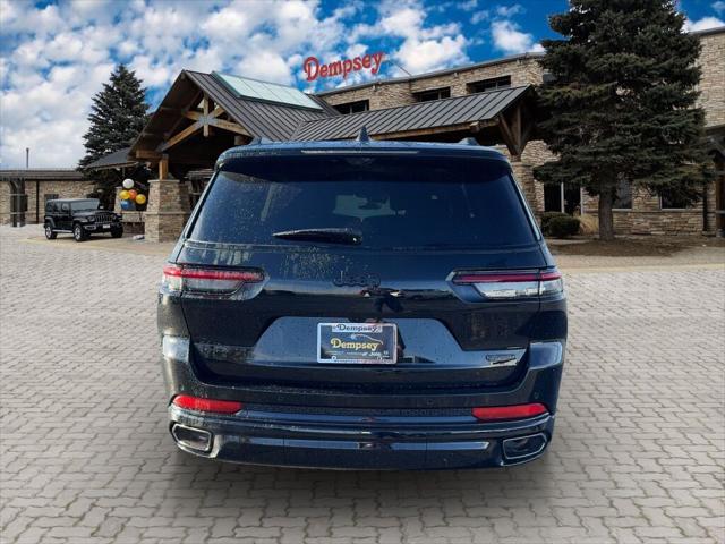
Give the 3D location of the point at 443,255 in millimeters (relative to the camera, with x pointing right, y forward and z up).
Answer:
(365, 3104, 74)

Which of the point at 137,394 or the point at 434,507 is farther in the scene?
the point at 137,394

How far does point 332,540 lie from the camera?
3.27 metres

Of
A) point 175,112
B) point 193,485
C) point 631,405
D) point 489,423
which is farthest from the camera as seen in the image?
point 175,112

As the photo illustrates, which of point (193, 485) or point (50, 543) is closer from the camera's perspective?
point (50, 543)

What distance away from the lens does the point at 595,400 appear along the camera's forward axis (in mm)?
5691

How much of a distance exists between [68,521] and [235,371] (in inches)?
50.1

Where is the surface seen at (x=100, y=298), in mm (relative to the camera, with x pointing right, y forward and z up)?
(-4668, 12266, -474)

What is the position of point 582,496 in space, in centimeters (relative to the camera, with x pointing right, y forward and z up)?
(121, 379, -124)

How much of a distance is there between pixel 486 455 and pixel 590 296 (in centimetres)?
929

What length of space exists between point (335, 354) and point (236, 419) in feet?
1.80

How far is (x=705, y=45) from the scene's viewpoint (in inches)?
1117

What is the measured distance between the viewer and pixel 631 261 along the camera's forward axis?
17047 mm

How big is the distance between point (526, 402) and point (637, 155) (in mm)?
17584

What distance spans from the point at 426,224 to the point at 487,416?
91cm

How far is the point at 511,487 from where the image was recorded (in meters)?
3.94

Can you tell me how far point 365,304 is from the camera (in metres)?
3.05

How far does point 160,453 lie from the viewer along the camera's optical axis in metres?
4.50

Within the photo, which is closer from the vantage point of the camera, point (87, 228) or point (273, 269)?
point (273, 269)

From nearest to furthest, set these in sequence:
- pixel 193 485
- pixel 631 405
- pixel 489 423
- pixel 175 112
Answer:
1. pixel 489 423
2. pixel 193 485
3. pixel 631 405
4. pixel 175 112

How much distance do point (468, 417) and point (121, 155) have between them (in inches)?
1501

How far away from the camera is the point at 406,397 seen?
3.07m

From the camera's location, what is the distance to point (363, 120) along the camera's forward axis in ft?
72.9
